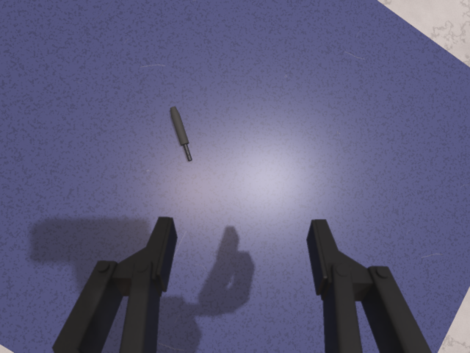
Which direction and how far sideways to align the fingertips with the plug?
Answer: Left by 1.9 in.
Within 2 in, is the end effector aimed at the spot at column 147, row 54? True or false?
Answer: False.
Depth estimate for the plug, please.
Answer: About 9.1 in.
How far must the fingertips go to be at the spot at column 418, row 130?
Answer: About 8.5 in.
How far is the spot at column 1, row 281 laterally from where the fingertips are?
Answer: Left by 6.8 in.
